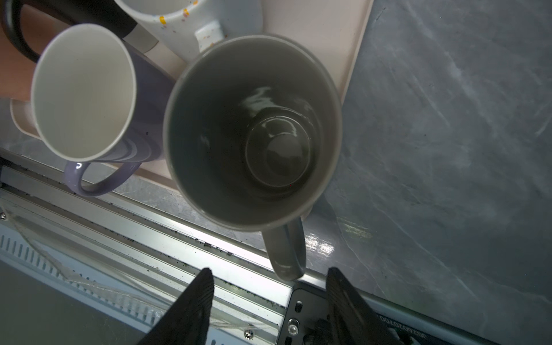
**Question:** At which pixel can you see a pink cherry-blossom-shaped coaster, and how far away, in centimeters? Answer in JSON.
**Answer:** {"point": null, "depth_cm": null}

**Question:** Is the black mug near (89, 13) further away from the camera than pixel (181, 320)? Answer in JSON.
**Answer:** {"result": true}

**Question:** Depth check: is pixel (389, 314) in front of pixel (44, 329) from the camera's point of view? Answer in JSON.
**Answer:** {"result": true}

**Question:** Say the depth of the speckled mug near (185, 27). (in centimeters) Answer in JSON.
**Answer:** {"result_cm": 11.5}

